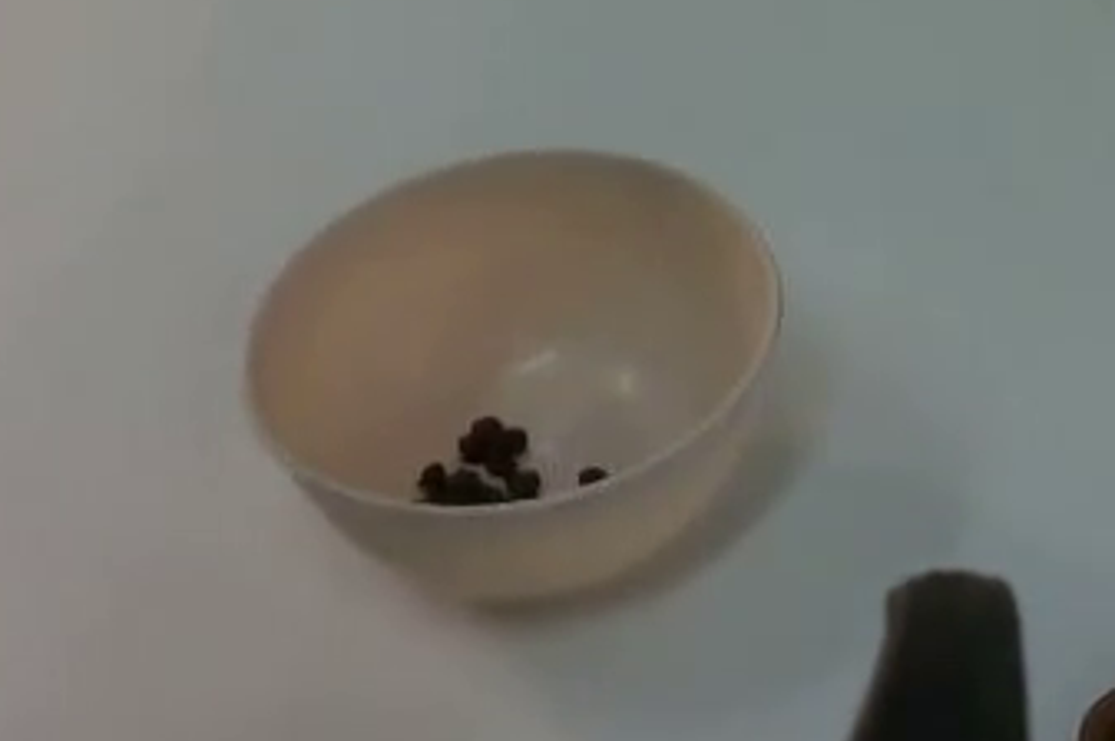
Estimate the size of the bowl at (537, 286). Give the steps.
Real size: about 14.1 cm
Edge pixels: (353, 534), (702, 185)
Apparent size = sqrt((702 - 353)^2 + (534 - 185)^2) = 494 px
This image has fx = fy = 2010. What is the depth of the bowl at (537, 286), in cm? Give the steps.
Distance from the camera = focal length * real size / apparent size = 2010 * 14.1 / 494 = 57.4 cm
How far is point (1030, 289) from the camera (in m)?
0.646
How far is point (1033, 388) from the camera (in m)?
0.610
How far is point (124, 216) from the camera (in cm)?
69.5
